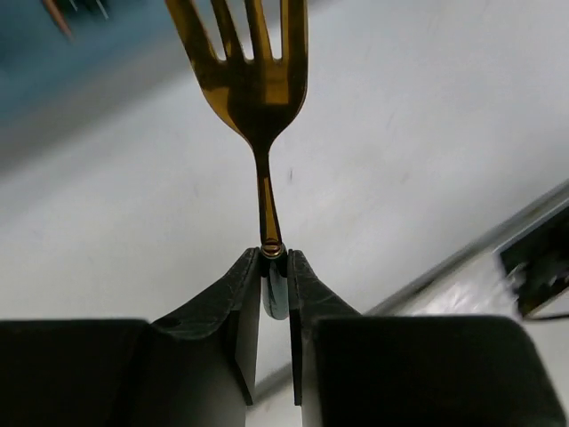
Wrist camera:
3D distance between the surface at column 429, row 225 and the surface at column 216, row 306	32.4 centimeters
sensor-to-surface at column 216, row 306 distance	8.5 centimeters
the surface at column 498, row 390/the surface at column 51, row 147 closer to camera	The surface at column 498, row 390
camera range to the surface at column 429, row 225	36.3 centimeters
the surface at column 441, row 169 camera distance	34.3 centimeters
